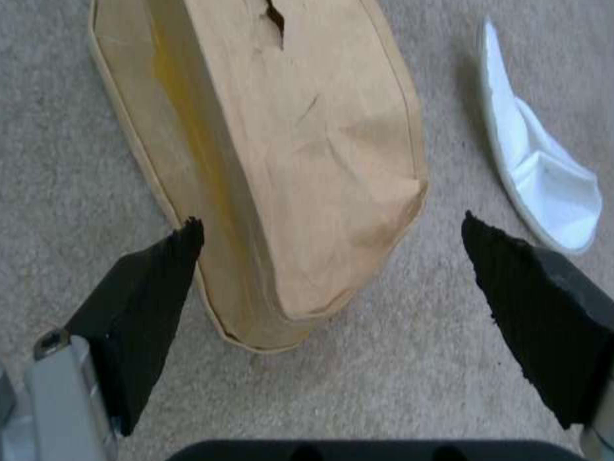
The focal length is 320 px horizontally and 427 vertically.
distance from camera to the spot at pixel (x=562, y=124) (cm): 46
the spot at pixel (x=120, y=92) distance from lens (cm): 14
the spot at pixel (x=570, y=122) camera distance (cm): 48
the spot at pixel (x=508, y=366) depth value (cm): 30
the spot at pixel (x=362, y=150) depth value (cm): 14
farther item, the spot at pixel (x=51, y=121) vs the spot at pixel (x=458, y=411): spot at pixel (x=458, y=411)
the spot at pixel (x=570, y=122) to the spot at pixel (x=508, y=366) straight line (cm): 35
